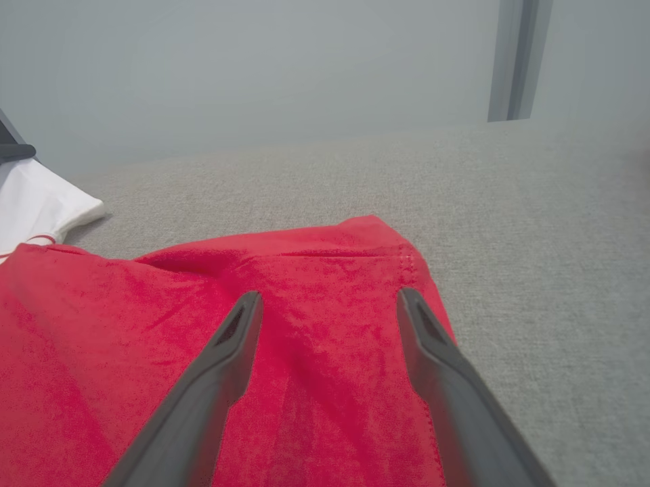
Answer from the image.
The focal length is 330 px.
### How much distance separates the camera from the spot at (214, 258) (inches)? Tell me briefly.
6.2 inches, roughly.

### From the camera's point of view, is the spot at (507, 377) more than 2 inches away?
yes

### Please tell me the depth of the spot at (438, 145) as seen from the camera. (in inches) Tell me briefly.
Roughly 11.0 inches.

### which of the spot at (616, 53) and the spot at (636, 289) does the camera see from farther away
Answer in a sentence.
The farther one is the spot at (616, 53).

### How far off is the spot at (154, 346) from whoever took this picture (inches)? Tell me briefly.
5.4 inches.

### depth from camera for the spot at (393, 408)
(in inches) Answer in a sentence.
The depth is 4.1 inches.

